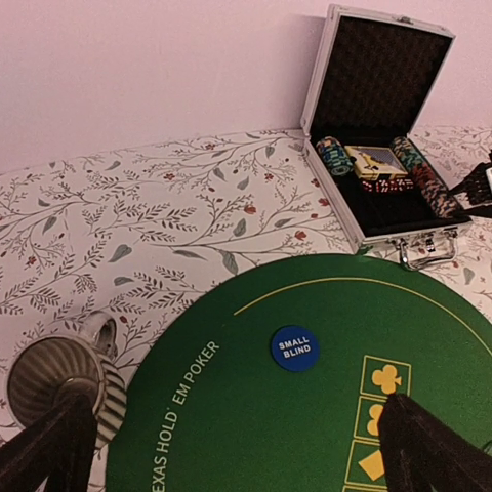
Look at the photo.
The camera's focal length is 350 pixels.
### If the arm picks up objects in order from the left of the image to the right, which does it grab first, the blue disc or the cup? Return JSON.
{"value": "the cup"}

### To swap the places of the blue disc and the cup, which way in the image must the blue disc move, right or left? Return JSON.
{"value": "left"}

